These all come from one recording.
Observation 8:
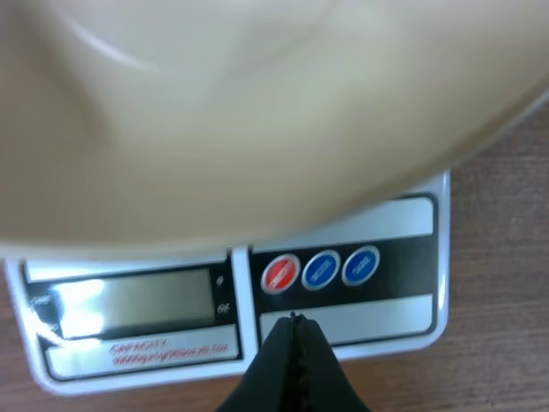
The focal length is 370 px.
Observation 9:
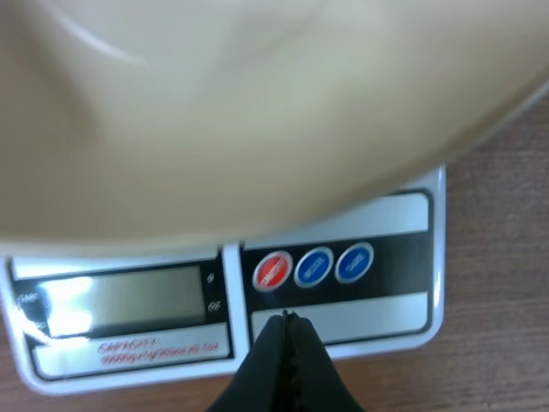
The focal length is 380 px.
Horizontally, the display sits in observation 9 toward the left.
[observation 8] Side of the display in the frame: left.
